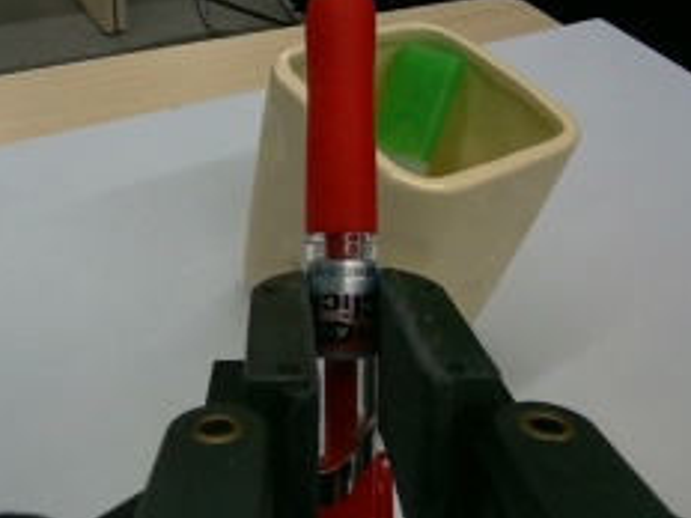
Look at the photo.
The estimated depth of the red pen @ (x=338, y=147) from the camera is 88 mm.
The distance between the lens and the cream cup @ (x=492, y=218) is 210 mm.
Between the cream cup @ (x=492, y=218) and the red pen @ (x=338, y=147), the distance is 130 mm.
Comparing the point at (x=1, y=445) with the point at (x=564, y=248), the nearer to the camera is the point at (x=1, y=445).
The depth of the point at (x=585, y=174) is 411 mm.
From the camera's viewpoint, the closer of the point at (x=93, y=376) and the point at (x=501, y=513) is the point at (x=501, y=513).
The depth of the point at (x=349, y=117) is 88 mm.
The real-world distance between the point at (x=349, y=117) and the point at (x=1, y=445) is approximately 194 mm.
